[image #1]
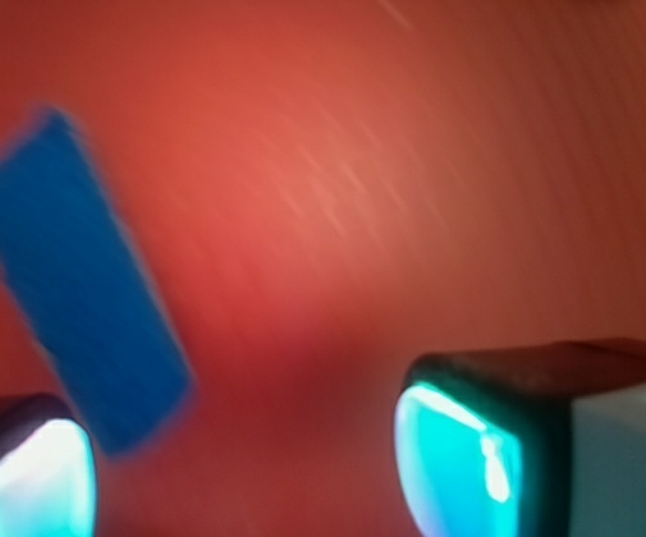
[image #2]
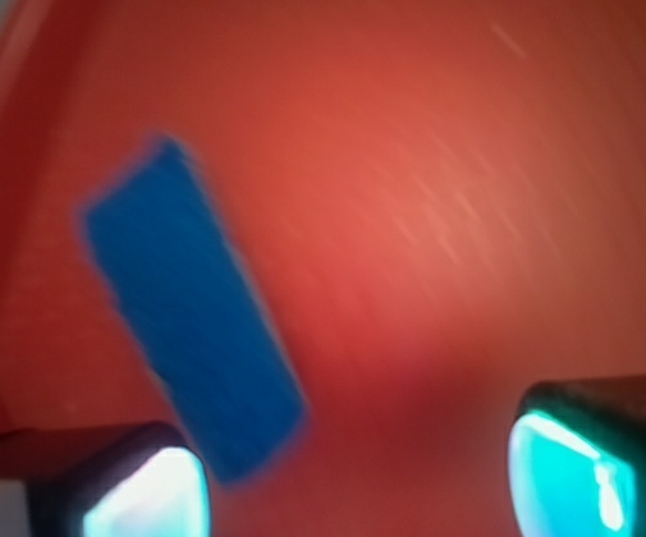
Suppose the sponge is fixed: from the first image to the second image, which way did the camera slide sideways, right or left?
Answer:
left
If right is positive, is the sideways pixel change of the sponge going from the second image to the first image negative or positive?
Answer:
negative
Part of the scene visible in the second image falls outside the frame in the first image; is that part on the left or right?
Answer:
left
